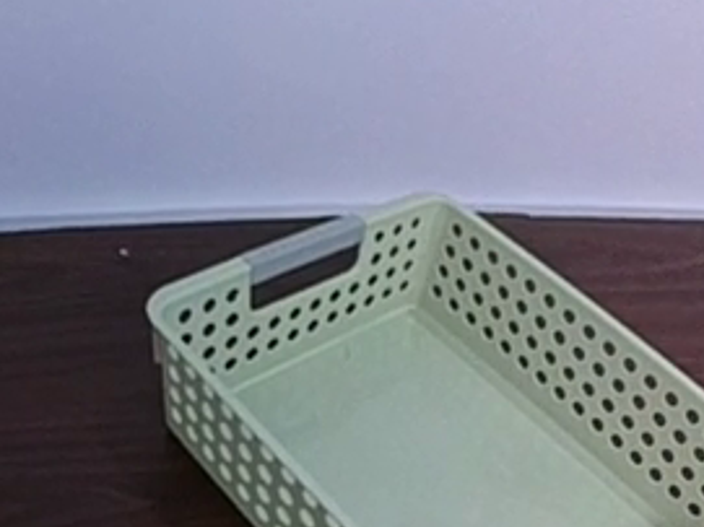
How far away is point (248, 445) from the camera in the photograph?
37.1cm

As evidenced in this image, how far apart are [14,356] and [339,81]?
0.29 m

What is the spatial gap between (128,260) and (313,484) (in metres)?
0.28

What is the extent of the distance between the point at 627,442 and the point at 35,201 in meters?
0.42

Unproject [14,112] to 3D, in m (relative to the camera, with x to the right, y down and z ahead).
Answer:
(-0.223, -0.105, 0.551)

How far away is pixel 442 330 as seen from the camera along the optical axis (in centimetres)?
54.4

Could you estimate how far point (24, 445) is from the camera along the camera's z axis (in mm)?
431

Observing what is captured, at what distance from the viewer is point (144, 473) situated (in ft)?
1.41

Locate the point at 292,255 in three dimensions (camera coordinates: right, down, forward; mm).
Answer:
(-31, -4, 460)

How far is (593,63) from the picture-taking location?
0.65 meters

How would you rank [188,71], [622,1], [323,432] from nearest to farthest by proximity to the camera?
[323,432] < [188,71] < [622,1]

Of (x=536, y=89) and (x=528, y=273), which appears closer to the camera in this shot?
(x=528, y=273)

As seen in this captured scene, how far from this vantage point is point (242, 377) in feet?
1.58

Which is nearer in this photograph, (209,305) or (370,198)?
(209,305)

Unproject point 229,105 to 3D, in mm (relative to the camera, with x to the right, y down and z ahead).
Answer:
(-83, -110, 594)

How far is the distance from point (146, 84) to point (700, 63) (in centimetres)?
43.4

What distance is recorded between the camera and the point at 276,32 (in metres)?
0.57

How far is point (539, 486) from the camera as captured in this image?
46.2 cm

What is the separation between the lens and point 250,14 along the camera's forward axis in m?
0.56

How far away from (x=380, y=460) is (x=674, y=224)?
39.7cm

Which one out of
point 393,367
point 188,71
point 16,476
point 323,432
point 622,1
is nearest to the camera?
point 16,476

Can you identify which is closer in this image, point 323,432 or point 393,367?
point 323,432
